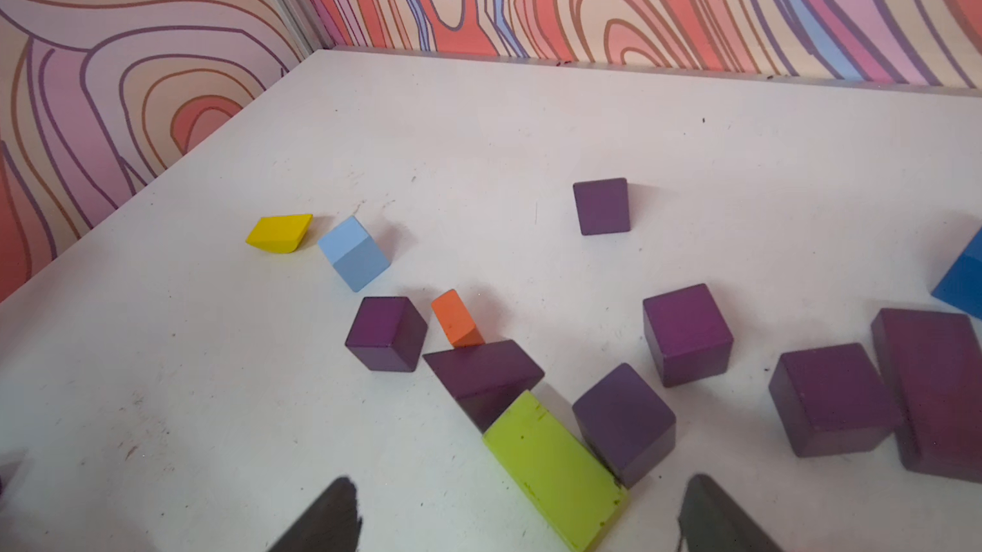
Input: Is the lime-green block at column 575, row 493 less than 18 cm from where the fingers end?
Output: yes
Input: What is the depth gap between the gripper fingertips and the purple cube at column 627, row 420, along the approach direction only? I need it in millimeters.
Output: 65 mm
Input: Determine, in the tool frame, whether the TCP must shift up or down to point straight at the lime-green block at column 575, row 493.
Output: down
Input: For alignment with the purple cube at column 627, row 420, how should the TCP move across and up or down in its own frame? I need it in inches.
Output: right: 1.7 in; down: 1.8 in
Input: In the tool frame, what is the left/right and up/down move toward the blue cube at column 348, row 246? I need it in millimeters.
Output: left: 114 mm; down: 35 mm
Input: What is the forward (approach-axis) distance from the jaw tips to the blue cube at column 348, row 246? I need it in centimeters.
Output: 19.4 cm
